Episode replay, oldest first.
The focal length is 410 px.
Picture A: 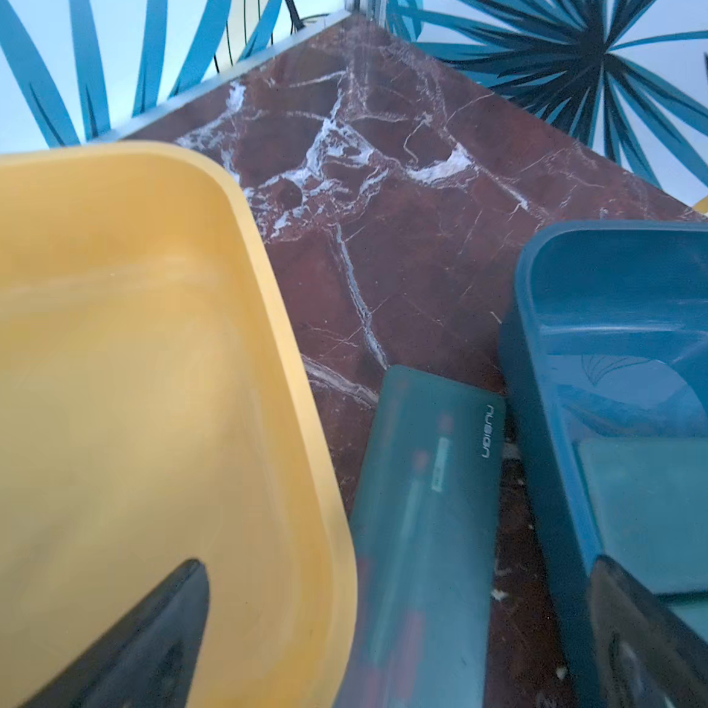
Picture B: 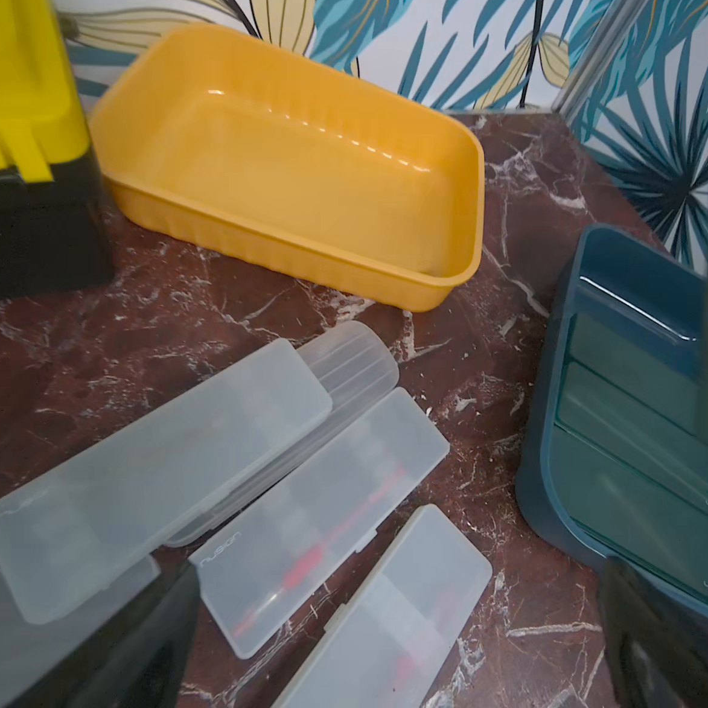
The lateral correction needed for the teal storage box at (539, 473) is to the right.
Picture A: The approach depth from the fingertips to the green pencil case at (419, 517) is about 72 mm.
